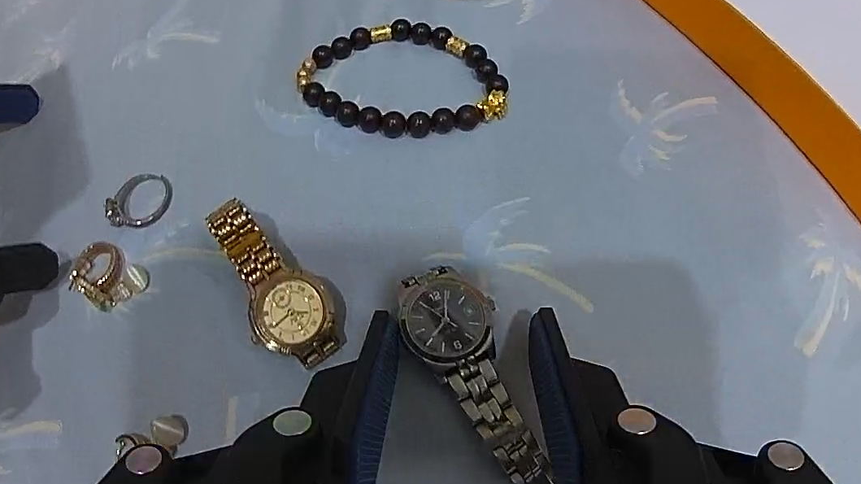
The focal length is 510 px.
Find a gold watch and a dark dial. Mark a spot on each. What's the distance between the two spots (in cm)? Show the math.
Gold watch: pixel (291, 308), depth ≈ 12.1 cm
Dark dial: pixel (445, 323), depth ≈ 12.1 cm
Difference across the image ≈ 3.9 cm
Depth difference = 12.1 - 12.1 = 0.0 cm
Distance = sqrt(difference across the image^2 + depth difference^2) = sqrt(3.9^2 + 0.0^2) = 3.9 cm
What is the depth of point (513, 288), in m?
0.14
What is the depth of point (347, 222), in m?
0.14
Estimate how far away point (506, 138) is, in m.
0.16
